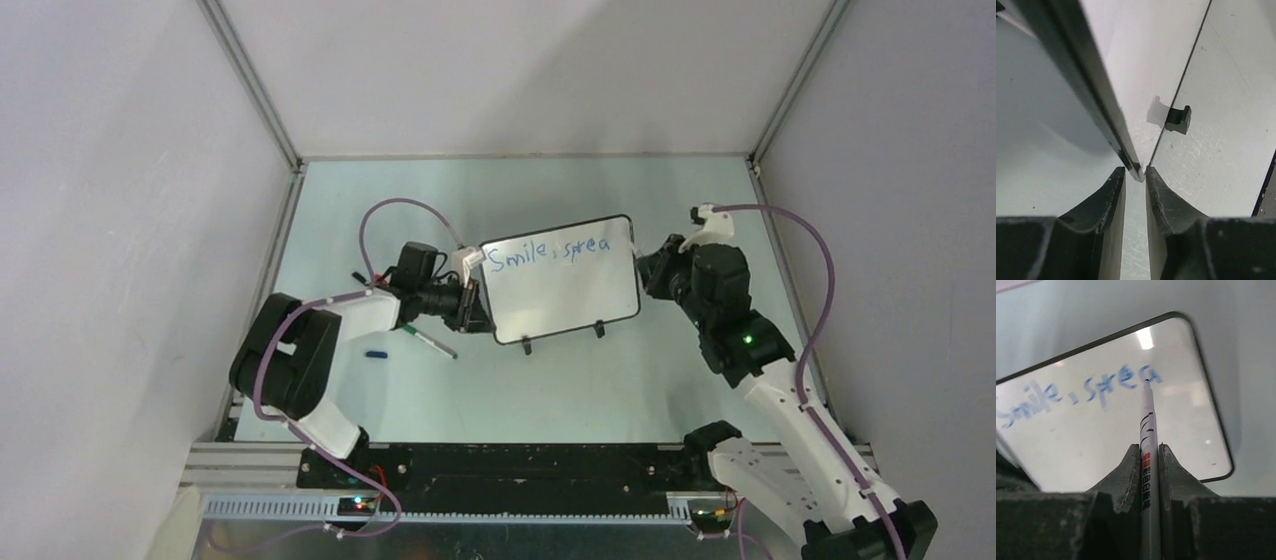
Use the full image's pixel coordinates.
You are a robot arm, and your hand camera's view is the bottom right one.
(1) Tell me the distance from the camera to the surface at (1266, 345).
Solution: 362 millimetres
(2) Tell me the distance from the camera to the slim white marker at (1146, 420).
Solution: 134 millimetres
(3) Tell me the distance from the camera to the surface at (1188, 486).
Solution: 83 millimetres
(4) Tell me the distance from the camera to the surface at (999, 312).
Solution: 686 millimetres
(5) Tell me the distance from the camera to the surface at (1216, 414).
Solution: 256 millimetres
